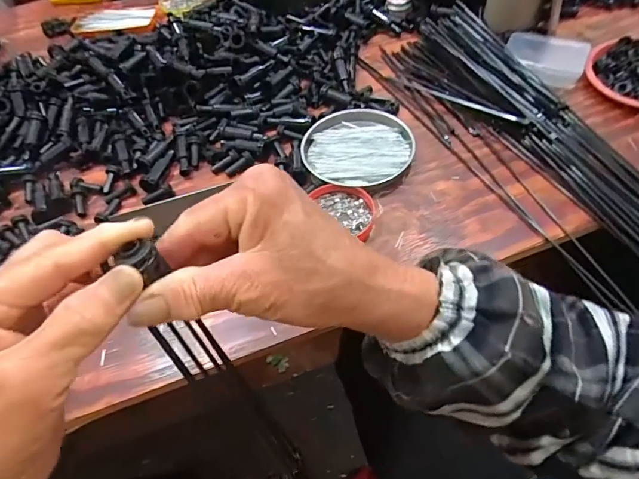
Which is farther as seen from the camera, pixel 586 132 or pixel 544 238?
pixel 586 132

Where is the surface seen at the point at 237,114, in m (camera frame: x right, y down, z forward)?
(-0.110, -0.169, 0.579)

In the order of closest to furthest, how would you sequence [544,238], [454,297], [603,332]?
[454,297] < [603,332] < [544,238]

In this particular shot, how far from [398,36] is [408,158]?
11.90 inches

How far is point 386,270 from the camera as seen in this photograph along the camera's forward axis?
0.212 meters

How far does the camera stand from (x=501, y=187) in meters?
0.490

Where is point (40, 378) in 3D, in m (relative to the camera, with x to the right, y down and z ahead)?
(-0.105, 0.052, 0.162)

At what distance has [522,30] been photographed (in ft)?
2.060

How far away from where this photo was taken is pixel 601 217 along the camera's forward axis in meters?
0.444

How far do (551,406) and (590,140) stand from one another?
14.07 inches

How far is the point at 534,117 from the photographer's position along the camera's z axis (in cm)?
50.5

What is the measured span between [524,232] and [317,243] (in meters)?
0.333

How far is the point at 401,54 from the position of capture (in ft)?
2.154

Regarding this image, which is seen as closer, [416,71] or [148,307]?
[148,307]

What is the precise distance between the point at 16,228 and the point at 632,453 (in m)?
0.601

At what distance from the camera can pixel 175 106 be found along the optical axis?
1.999 ft

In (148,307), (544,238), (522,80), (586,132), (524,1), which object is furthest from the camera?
(524,1)

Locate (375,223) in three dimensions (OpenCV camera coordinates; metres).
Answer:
(0.062, -0.017, 0.469)

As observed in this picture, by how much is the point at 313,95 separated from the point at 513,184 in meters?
0.289

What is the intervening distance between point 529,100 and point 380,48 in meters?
0.259

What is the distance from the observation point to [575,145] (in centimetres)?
47.7

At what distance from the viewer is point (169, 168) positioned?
0.540 metres

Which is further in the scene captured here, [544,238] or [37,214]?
[37,214]
